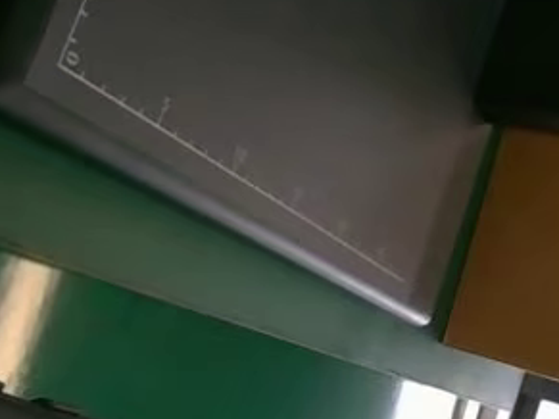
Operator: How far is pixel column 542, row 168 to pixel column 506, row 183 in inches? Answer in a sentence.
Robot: The distance separating pixel column 542, row 168 and pixel column 506, row 183 is roughly 1.3 in.
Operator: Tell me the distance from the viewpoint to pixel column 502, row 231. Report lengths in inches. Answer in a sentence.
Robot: The picture puts pixel column 502, row 231 at a depth of 26.1 in.
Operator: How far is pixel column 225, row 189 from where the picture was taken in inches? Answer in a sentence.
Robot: In camera coordinates, pixel column 225, row 189 has a depth of 14.8 in.
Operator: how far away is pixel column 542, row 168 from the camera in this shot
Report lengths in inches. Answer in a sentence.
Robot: As far as I can tell, pixel column 542, row 168 is 25.7 in from the camera.
